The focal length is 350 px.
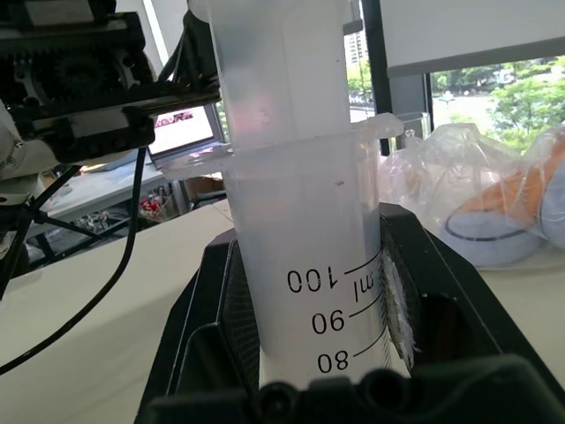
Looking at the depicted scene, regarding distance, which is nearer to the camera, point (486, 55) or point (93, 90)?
point (93, 90)

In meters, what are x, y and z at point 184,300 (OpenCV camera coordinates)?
(-0.018, 0.017, 0.068)

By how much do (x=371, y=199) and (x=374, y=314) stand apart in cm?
2.7

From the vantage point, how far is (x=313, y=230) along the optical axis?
7.0 centimetres

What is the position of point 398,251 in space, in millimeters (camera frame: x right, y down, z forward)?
(24, 8, 69)

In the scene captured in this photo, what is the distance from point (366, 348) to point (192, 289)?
42 millimetres

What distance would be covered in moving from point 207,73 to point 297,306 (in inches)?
4.26

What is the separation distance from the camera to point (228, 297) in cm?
6.8

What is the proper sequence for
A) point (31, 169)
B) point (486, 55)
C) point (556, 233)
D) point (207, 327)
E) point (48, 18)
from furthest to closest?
point (486, 55), point (556, 233), point (31, 169), point (48, 18), point (207, 327)

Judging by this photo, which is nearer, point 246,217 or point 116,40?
point 246,217

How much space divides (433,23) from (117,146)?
902 millimetres

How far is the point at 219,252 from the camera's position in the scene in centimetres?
8.0

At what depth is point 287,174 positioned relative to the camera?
6.9 centimetres

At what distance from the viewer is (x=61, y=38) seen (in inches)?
4.53

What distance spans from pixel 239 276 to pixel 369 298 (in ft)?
0.097

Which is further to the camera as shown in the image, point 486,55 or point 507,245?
point 486,55

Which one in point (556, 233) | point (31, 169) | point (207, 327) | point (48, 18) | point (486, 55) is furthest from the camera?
point (486, 55)

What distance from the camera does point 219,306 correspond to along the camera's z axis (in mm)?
65

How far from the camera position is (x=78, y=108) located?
11.7 centimetres

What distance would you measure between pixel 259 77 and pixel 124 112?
82 mm

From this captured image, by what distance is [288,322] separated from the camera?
0.078 meters

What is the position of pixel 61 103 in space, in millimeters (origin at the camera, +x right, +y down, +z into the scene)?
(-72, -36, 115)

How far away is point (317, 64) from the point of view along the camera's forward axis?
0.067m
